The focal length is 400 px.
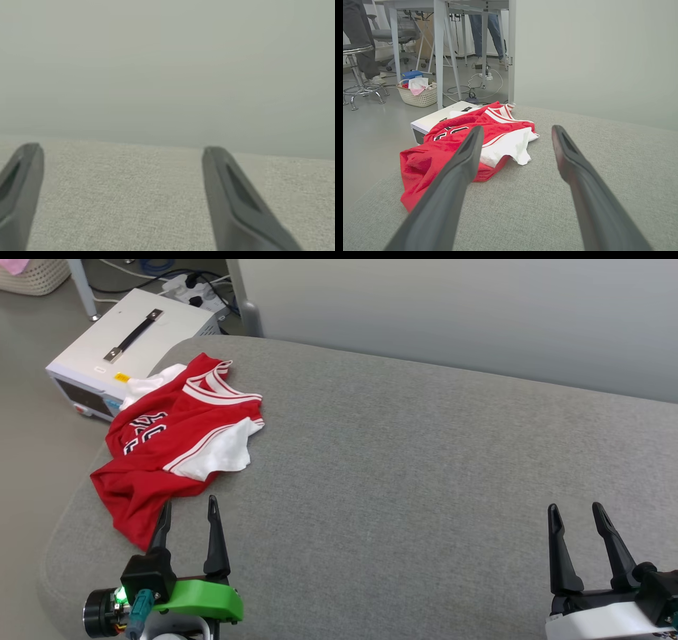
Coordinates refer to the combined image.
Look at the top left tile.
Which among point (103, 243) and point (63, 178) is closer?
point (103, 243)

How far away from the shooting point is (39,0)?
2.219 ft

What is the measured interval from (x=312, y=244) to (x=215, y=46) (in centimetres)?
39.1

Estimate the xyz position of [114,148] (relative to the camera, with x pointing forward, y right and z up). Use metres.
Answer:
(0.486, -0.066, -0.029)

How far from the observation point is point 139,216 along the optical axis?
0.346 meters

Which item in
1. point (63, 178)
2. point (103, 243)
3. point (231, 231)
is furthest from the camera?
point (63, 178)

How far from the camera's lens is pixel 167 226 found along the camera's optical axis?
333mm

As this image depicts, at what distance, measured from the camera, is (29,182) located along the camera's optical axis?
0.301ft

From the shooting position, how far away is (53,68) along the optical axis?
0.736 m

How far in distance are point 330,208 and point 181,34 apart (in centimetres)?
37.7

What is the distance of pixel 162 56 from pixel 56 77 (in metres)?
0.219

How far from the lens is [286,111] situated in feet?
2.182

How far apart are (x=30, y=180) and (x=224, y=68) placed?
58.6 centimetres

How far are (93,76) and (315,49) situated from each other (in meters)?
0.366

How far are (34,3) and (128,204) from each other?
1.562 feet

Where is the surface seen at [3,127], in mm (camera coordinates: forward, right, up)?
(837, -363, -4)

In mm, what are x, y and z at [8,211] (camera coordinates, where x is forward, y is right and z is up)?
(80, -34, -18)

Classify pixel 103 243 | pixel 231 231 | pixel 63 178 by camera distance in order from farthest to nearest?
1. pixel 63 178
2. pixel 103 243
3. pixel 231 231

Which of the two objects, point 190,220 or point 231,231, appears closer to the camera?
point 231,231

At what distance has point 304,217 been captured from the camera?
346mm

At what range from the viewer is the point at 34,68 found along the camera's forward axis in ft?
2.444

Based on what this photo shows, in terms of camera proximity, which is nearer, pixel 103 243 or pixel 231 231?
pixel 231 231

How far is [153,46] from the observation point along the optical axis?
0.665 m
